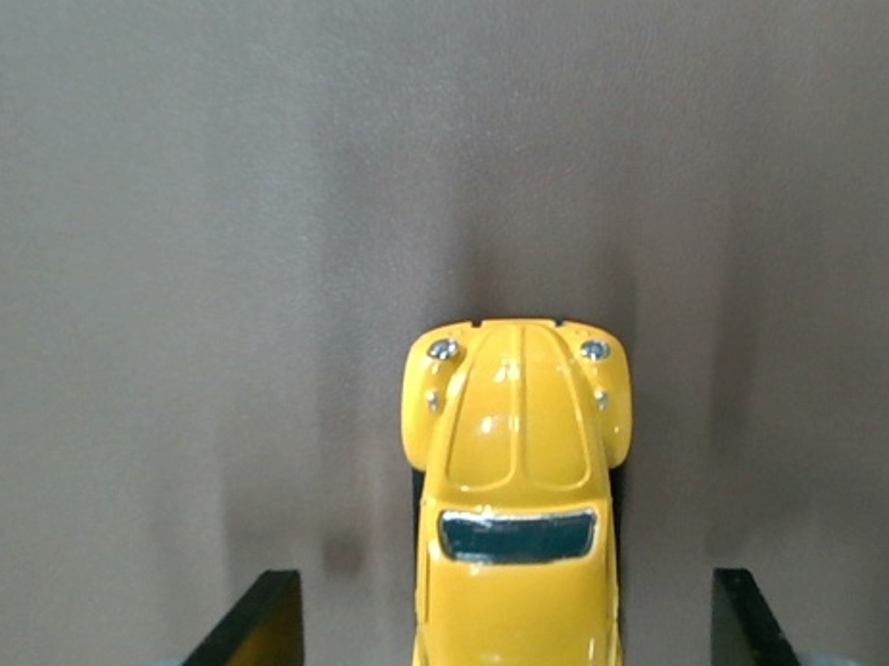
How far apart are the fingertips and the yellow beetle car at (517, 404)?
About 4.8 centimeters from the yellow beetle car at (517, 404).
